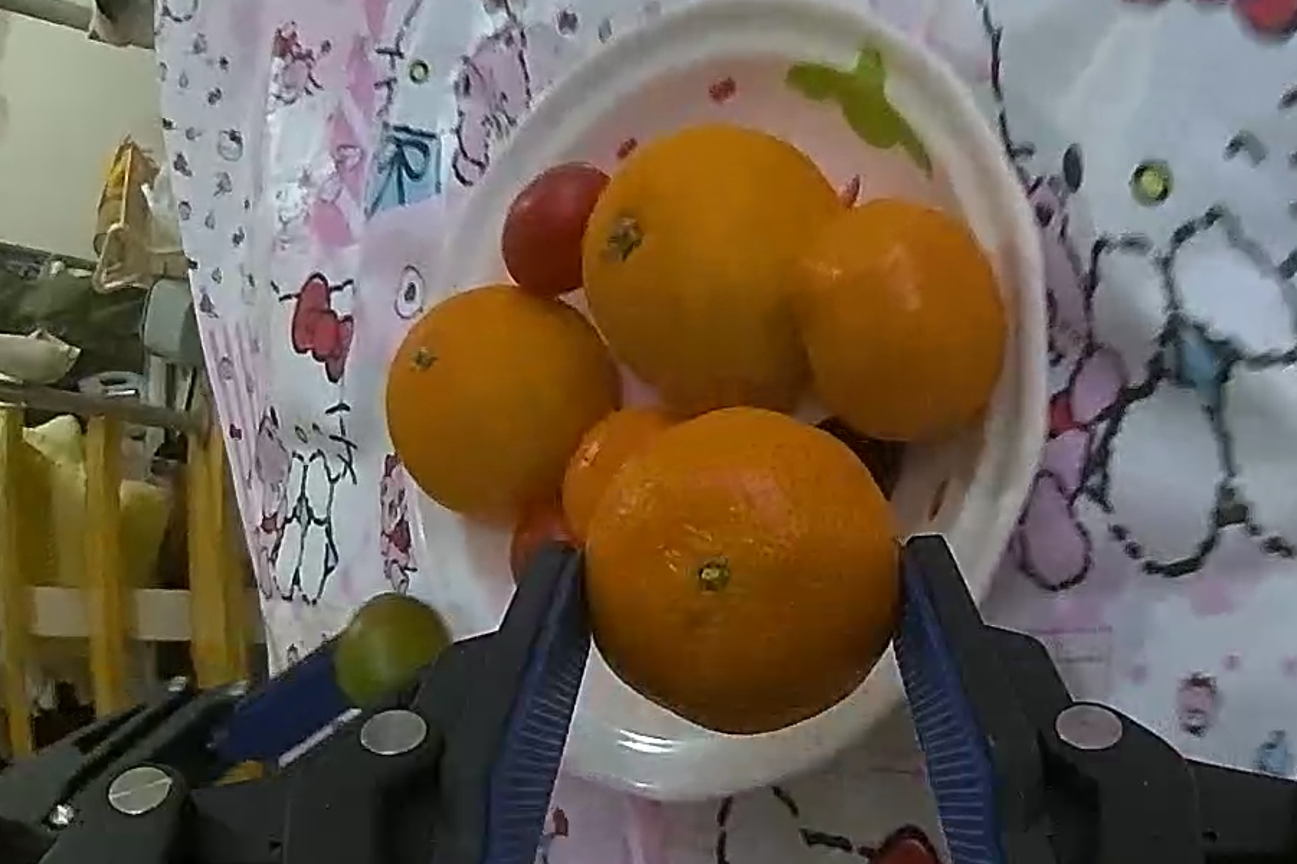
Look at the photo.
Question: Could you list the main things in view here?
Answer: Oranges, small red fruits, a green fruit, a plate, a patterned cloth, gripper jaws

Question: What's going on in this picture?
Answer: A gripper with dark jaws is positioned around an orange citrus fruit above a white plate holding more fruit, on a cartoon-patterned covering.

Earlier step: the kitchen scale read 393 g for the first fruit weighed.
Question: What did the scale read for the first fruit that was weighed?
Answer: The scale read 393 g for the first fruit.

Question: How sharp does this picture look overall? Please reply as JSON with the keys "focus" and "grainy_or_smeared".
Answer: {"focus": "somewhat soft", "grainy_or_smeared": true}

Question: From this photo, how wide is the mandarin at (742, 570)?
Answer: 0.040 meters

